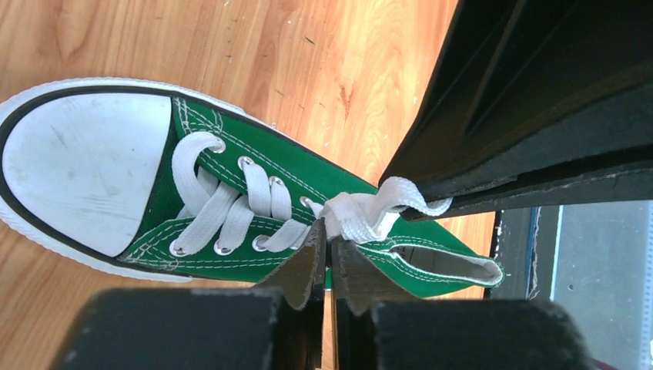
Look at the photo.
<question>In this wrist-cam shot, is the sneaker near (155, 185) on the left or the right side of the fingers?
A: right
B: left</question>
<answer>B</answer>
<question>how much further does the gripper need to advance to be level with the sneaker</question>
<answer>0.5 cm</answer>
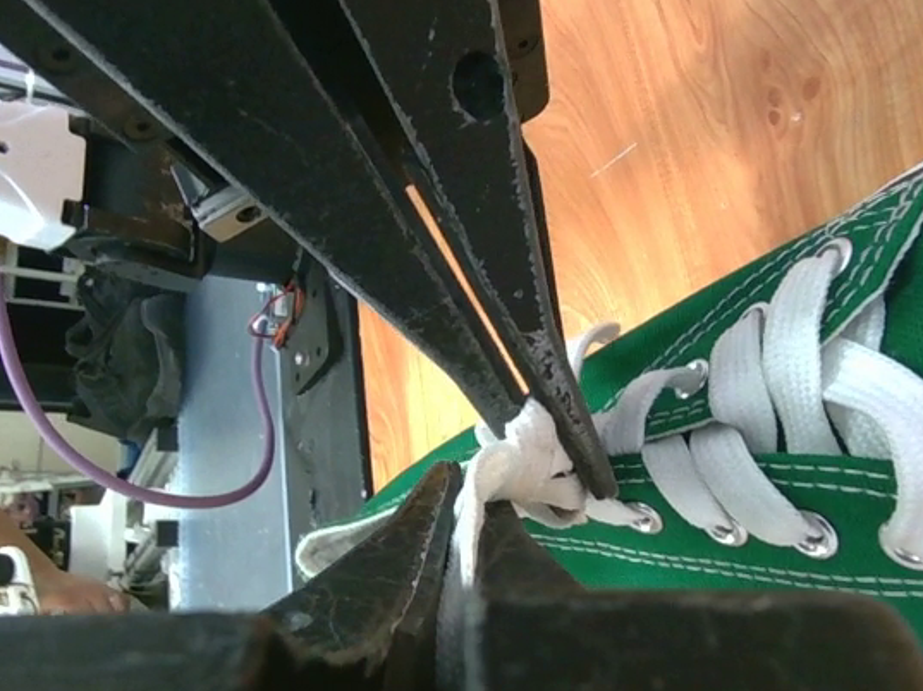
<question>In this wrist-cam shot, is the sneaker near (910, 425) on the left or the right side of the fingers?
A: right
B: left</question>
<answer>A</answer>
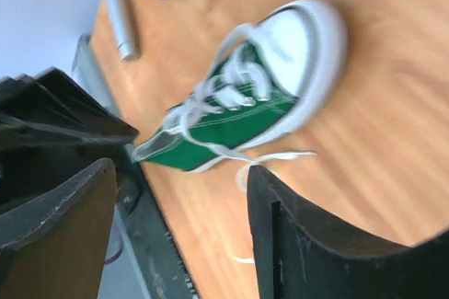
<question>In this wrist-cam shot, is the sneaker on the left or the right side of the fingers?
A: left
B: right</question>
<answer>B</answer>
